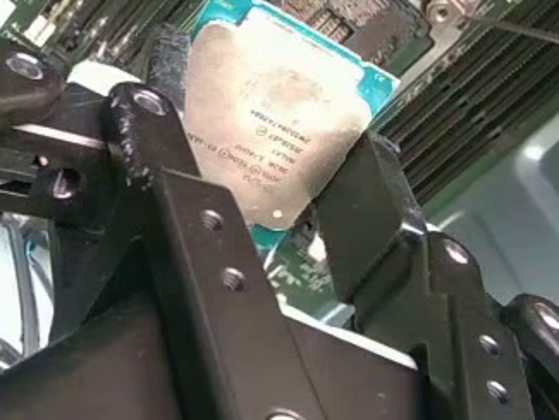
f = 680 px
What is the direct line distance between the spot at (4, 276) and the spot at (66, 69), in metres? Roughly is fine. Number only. 0.13
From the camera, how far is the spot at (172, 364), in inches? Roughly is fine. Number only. 3
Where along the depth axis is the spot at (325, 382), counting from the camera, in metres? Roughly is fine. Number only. 0.08
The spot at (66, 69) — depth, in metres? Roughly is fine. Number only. 0.22
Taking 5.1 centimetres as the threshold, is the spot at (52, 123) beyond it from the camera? yes
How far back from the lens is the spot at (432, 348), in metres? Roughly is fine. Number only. 0.10
